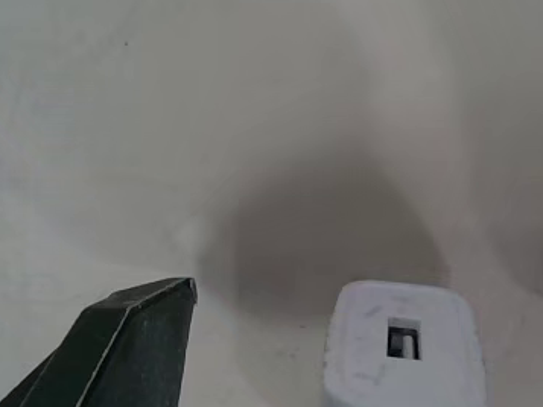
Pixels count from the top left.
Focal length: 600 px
Q1. From where this photo was taken, how far away is the point at column 251, row 20?
A. 5.8 cm B. 9.6 cm C. 3.5 cm
A1. B

Q2. How far back from the lens is the point at column 73, row 271?
A. 11.5 cm B. 20.3 cm
A2. A

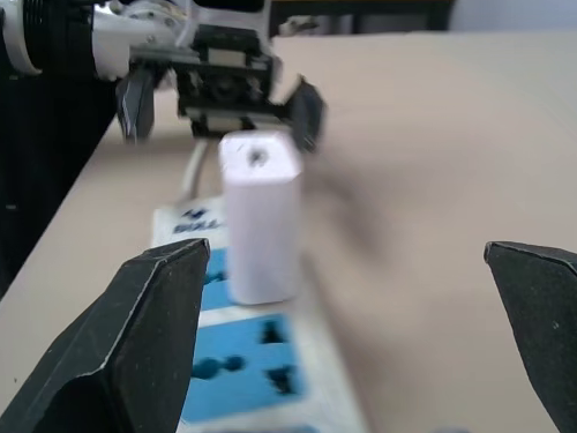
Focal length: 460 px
Q3. From where this photo was taken, how far away is the point at column 388, row 239?
A. 69.3 cm B. 116.3 cm C. 41.3 cm D. 24.6 cm
A3. D

Q4. How far back from the lens is the point at column 217, row 120?
A. 26.4 cm B. 10.6 cm C. 16.7 cm D. 41.7 cm
A4. A

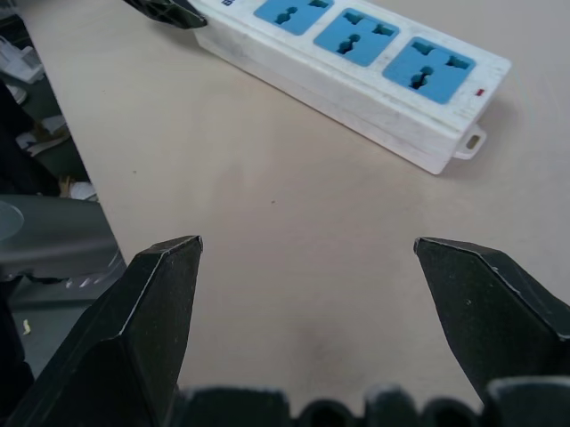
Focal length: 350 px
Q5. From where this photo was taken, how far away is the point at column 549, row 134?
A. 19.9 cm B. 42.7 cm
A5. A

Q6. How far back from the lens is the point at column 303, row 160?
A. 40.6 cm B. 9.9 cm C. 20.0 cm
A6. C

